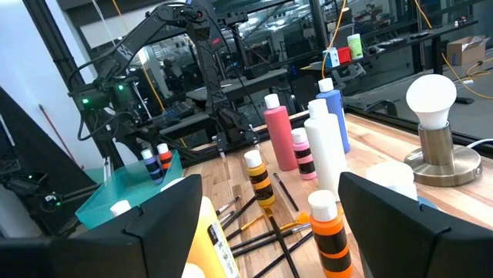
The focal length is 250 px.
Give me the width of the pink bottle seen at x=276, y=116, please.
4.5 cm
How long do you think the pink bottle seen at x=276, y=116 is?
16.9 cm
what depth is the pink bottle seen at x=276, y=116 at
51.2 cm
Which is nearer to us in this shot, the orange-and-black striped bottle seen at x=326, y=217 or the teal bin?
The orange-and-black striped bottle
